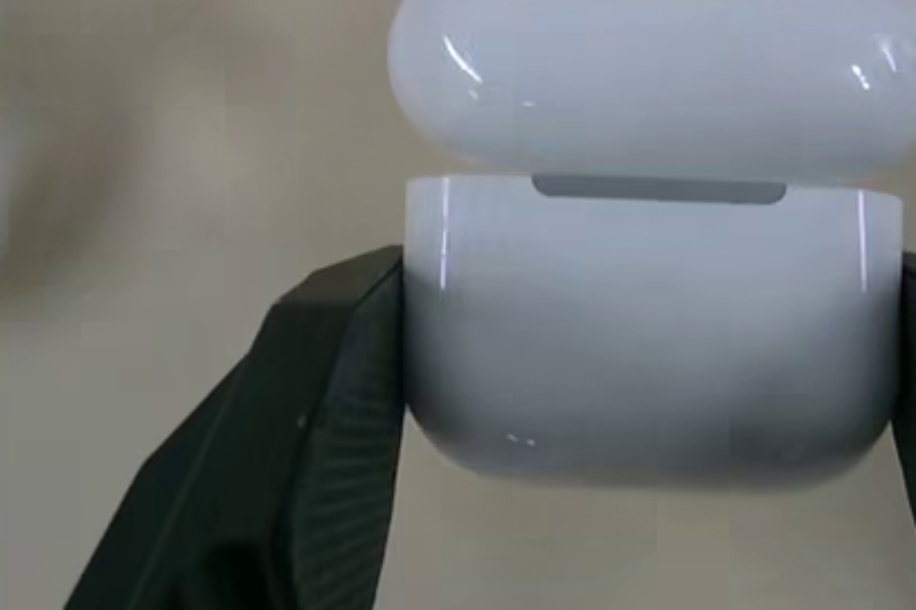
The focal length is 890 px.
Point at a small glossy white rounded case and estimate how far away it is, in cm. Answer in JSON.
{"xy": [662, 305], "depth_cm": 8.2}
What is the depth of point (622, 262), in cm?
8.3
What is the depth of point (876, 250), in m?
0.085
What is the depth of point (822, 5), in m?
0.079
